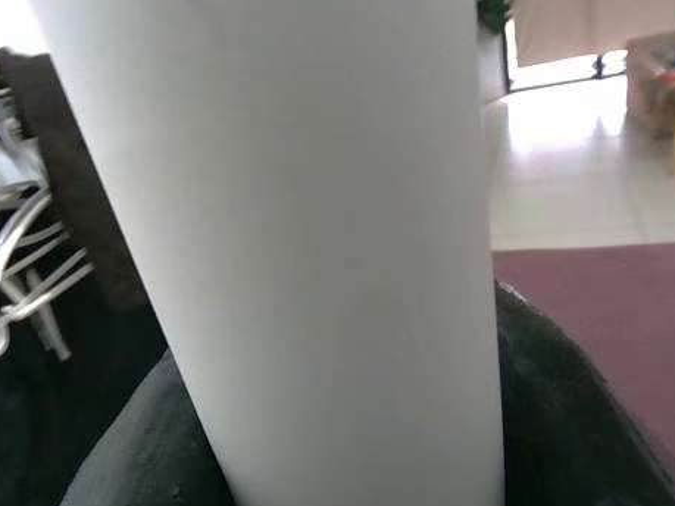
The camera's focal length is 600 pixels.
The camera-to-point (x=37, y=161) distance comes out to 51.5 centimeters.
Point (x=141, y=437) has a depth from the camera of 6.1 centimeters.
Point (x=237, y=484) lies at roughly 6.3 centimeters from the camera.
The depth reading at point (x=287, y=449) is 5.7 centimeters.
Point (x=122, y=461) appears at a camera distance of 5.9 centimeters.
